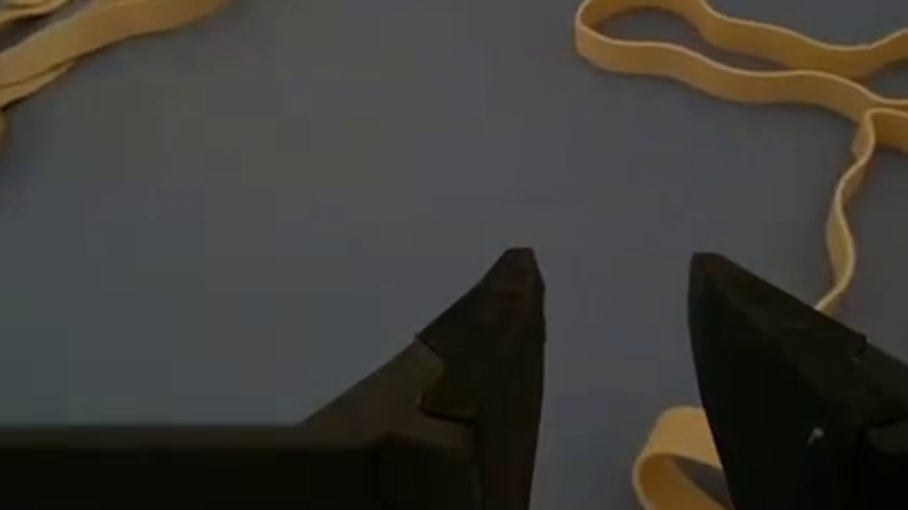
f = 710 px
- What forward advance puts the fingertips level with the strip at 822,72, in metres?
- 0.153 metres.
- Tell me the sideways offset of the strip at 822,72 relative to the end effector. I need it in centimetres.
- Right 8.4 centimetres.
